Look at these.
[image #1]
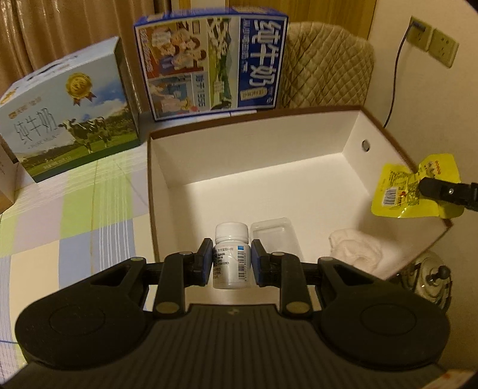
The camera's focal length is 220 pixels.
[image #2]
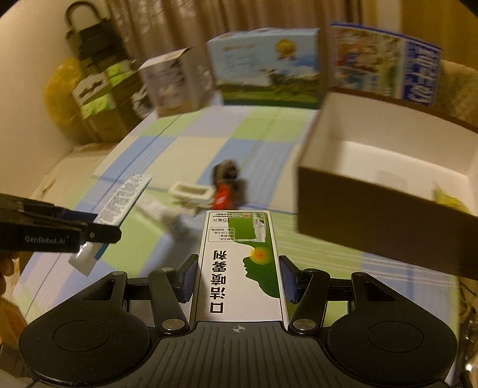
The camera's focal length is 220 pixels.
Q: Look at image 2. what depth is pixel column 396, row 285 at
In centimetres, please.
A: 21.6 centimeters
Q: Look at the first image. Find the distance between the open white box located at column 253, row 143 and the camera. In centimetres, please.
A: 32.5 centimeters
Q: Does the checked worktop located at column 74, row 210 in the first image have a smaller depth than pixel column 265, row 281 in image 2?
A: no
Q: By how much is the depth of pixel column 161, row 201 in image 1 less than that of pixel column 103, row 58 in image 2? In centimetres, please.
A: 103.9 centimeters
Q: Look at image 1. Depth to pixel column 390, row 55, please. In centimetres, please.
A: 48.2 centimeters
